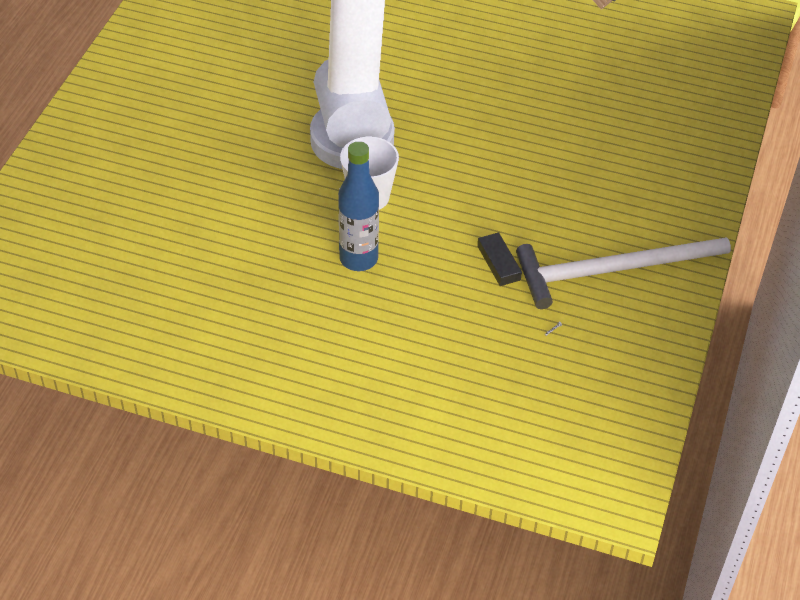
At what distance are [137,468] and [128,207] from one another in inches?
33.17

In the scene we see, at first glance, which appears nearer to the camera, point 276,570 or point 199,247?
point 199,247

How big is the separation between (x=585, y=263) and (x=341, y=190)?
39.0cm

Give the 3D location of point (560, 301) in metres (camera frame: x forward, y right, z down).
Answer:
(2.243, 0.241, 0.002)

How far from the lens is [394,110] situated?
250.4 cm

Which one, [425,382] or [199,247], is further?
[199,247]

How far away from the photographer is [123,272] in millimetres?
2263

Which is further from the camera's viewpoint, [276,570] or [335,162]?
[276,570]

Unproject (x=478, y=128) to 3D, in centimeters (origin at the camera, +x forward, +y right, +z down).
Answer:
(248.0, 13.1, -28.5)

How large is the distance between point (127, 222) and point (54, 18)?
1.777 metres

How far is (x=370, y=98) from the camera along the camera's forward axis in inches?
91.34

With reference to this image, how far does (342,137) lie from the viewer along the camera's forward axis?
7.751 feet

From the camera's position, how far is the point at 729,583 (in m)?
1.937

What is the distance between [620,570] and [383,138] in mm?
1032

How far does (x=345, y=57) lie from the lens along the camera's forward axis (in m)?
2.269

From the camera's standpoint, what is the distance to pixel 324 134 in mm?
2414

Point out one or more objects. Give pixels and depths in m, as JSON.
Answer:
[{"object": "hammer", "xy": [607, 264], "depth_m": 2.262}]

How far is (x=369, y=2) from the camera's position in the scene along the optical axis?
2190mm
